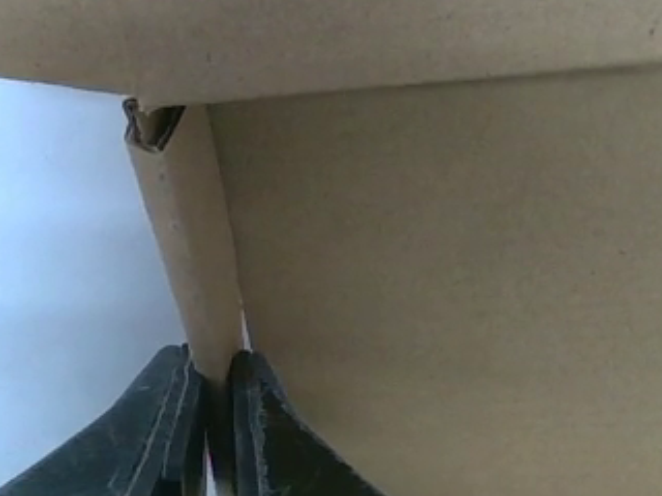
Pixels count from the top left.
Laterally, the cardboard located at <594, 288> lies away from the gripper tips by 6.6 centimeters to the right.
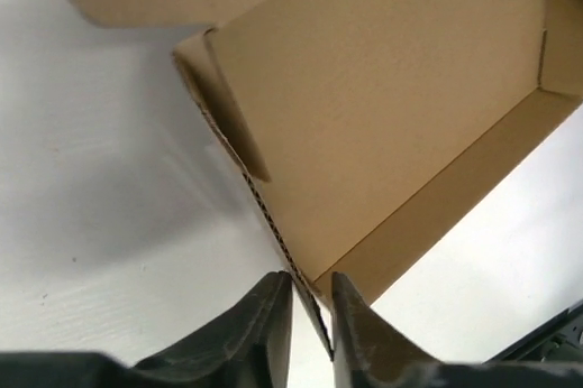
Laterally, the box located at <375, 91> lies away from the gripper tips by 2.7 centimeters to the right.
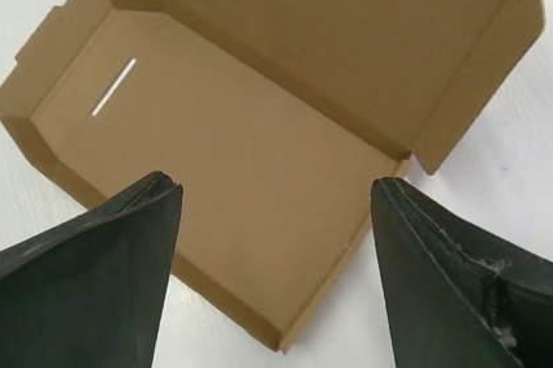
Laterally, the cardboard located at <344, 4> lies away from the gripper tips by 3.5 centimeters to the right.
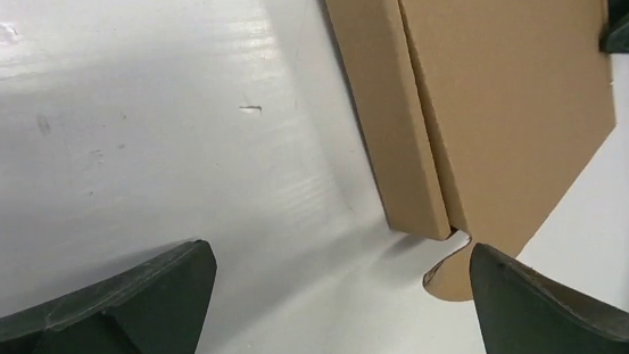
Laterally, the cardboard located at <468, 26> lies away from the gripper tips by 5.0 centimeters to the right.
